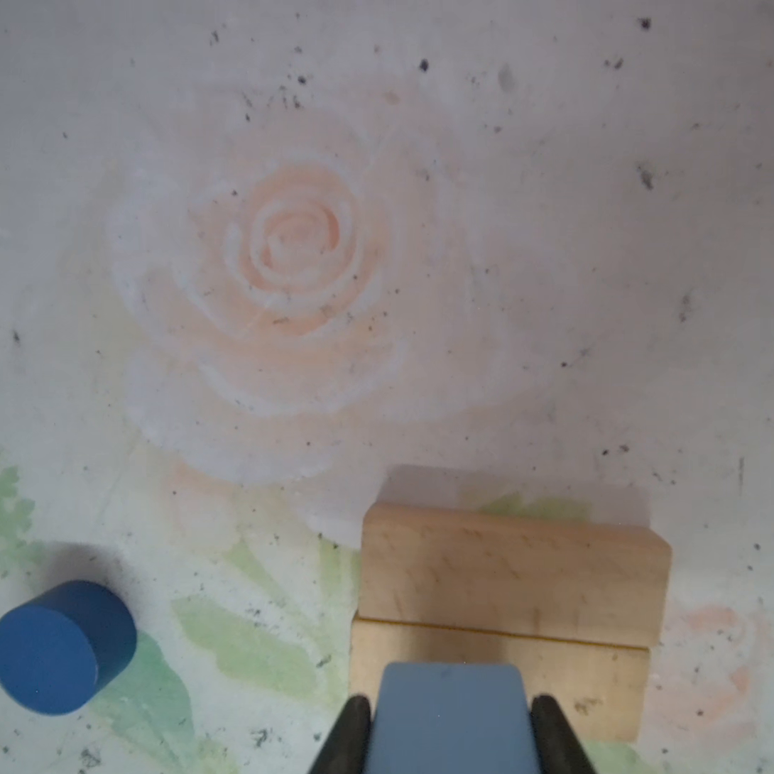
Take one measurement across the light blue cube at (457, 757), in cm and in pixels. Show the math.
Physical size ≈ 2.9 cm
Opposite edges: (366, 757), (539, 757)
Apparent size = 539 - 366 = 173 px
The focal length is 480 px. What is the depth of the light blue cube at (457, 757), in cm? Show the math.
Distance = focal length · physical size / apparent size = 480 · 2.9 / 173 = 8.0 cm
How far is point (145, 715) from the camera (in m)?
0.144
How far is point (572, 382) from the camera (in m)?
0.123
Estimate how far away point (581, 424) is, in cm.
12.4
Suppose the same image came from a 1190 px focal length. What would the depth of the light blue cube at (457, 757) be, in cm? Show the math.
Distance = focal length · physical size / apparent size = 1190 · 2.9 / 173 = 19.9 cm
